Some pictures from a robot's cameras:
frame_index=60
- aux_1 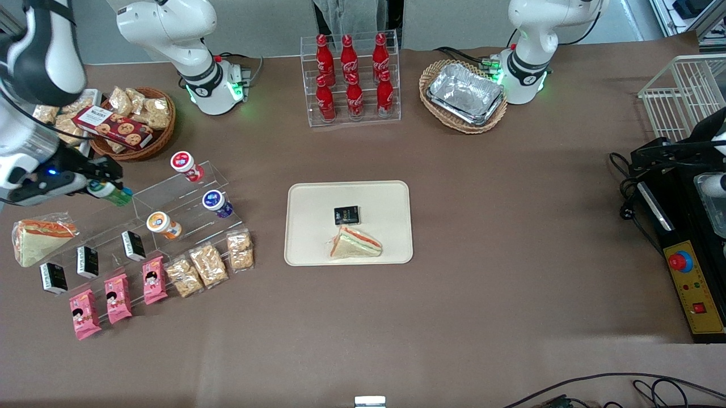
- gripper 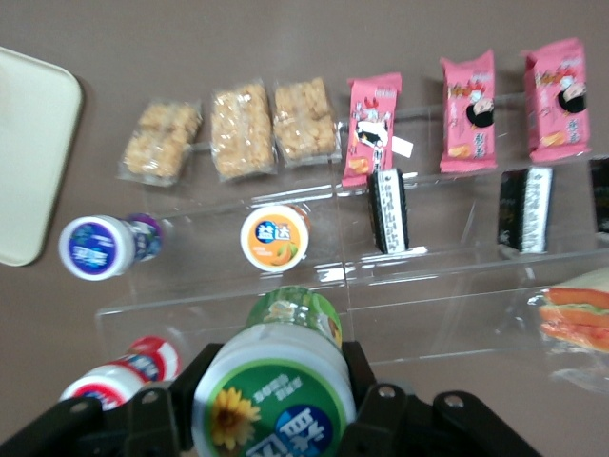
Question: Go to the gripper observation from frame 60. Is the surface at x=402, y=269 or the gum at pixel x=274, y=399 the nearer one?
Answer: gum at pixel x=274, y=399

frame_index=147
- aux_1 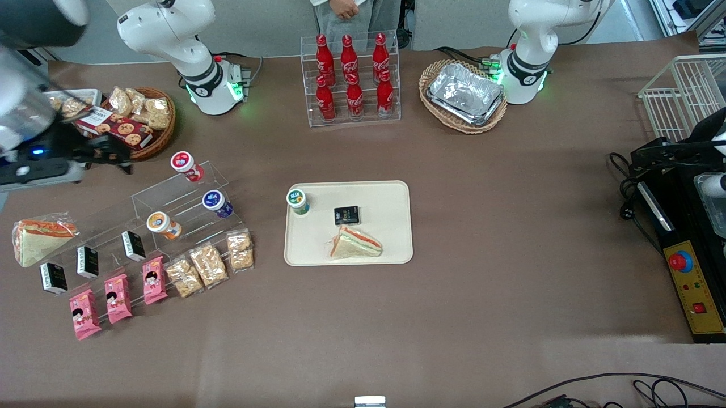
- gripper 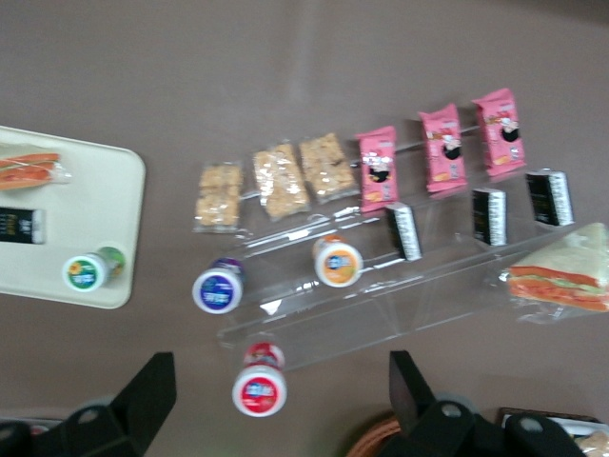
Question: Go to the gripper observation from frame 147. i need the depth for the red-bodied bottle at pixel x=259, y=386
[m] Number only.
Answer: 0.403

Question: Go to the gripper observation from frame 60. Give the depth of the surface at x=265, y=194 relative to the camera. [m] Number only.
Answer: 0.464

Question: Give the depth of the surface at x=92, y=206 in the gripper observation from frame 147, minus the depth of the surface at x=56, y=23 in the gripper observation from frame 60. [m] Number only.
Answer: 0.128

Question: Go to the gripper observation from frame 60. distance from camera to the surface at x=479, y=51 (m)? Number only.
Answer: 0.439

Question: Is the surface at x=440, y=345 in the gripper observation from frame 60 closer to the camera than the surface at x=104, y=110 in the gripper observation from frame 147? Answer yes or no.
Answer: yes

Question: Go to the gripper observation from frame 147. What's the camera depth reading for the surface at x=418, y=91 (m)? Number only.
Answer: 0.595

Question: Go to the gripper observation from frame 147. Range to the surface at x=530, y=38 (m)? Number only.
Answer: 0.593

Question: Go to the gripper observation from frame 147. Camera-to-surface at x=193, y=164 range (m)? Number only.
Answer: 0.593

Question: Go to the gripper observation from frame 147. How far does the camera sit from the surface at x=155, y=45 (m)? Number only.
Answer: 0.566

